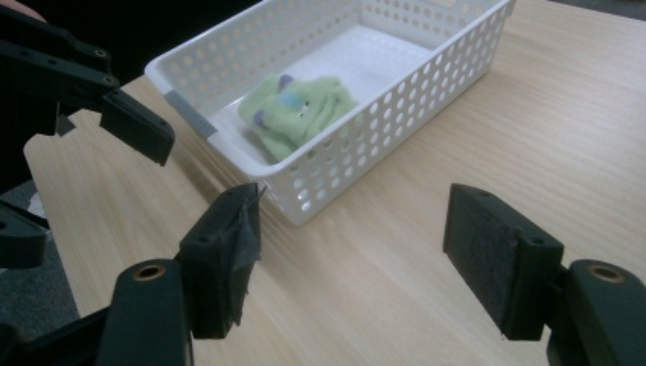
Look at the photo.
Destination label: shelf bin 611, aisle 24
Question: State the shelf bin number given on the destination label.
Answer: Shelf bin 611

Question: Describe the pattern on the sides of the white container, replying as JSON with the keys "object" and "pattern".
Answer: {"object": "white container", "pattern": "rows of small holes"}

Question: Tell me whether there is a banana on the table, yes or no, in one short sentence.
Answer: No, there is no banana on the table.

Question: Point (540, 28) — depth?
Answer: 37.3 centimeters

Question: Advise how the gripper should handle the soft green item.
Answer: Pinch it gently and lift upward.

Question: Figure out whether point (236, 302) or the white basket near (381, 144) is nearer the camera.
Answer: Point (236, 302)

